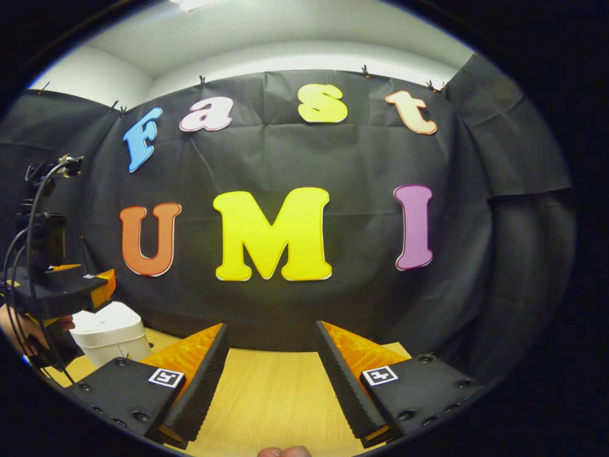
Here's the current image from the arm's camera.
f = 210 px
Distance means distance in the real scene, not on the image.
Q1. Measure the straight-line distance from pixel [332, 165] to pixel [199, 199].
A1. The distance is about 447 millimetres.

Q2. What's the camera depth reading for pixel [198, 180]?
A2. 600 millimetres from the camera.

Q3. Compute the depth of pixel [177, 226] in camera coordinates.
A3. It's 579 millimetres away.

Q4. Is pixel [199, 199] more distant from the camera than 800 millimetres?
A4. no

